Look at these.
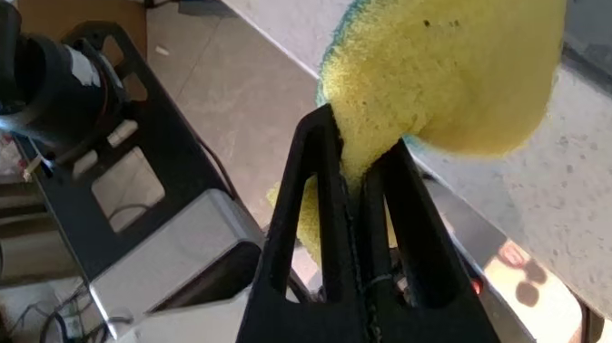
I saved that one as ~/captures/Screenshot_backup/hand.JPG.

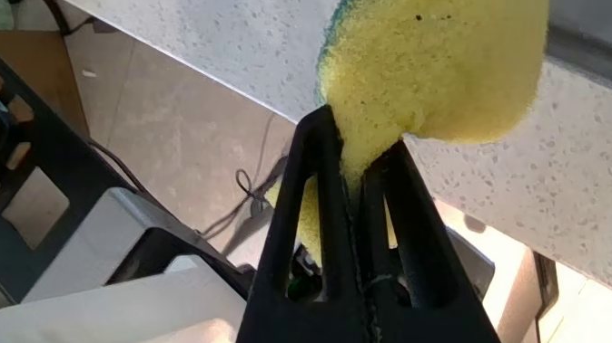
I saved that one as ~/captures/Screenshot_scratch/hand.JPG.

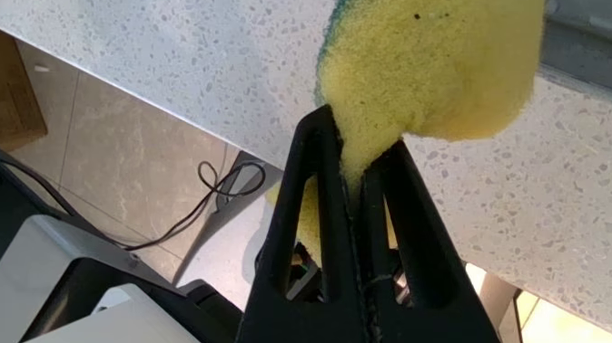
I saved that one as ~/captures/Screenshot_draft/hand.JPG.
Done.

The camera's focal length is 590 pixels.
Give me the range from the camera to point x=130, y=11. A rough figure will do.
14 inches
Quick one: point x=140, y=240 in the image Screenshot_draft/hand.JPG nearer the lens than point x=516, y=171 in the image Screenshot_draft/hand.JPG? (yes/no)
No
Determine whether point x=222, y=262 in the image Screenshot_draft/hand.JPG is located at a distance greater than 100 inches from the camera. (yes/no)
No
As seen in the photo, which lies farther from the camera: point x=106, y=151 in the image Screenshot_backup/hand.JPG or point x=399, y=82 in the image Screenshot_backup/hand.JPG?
Point x=106, y=151 in the image Screenshot_backup/hand.JPG
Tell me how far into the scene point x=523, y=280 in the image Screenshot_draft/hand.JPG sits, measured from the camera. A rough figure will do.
11 inches
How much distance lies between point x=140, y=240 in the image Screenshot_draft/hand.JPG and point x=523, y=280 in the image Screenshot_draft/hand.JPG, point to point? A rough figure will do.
55 inches
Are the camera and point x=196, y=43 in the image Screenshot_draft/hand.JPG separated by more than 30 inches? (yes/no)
No
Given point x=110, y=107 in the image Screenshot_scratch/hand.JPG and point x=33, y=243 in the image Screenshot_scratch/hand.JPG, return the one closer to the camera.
Point x=33, y=243 in the image Screenshot_scratch/hand.JPG
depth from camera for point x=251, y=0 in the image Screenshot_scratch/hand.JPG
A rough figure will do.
15 inches
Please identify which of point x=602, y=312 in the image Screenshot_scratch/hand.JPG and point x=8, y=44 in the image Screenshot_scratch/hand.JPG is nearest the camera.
Point x=602, y=312 in the image Screenshot_scratch/hand.JPG
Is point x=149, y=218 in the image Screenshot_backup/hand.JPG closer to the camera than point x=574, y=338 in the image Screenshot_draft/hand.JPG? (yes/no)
Yes
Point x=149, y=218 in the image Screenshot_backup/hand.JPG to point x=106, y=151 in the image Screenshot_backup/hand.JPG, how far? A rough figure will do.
3 inches
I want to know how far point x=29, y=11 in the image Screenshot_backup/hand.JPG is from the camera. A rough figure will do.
53 inches
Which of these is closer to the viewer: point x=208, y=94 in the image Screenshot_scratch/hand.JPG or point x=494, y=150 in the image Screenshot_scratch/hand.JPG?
Point x=494, y=150 in the image Screenshot_scratch/hand.JPG
